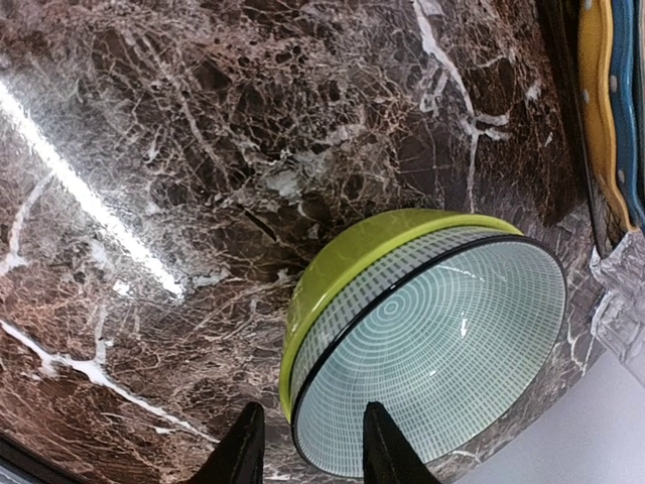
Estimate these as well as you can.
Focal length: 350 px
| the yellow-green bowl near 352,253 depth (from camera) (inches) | 3.9 |
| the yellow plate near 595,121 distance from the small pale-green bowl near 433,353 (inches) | 5.3 |
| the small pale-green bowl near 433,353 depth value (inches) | 5.7 |
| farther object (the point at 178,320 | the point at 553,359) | point at 553,359 |
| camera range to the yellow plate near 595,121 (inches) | 4.7 |
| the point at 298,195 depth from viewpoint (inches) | 5.3 |
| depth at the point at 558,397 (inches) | 12.8 |
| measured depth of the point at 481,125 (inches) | 5.6 |
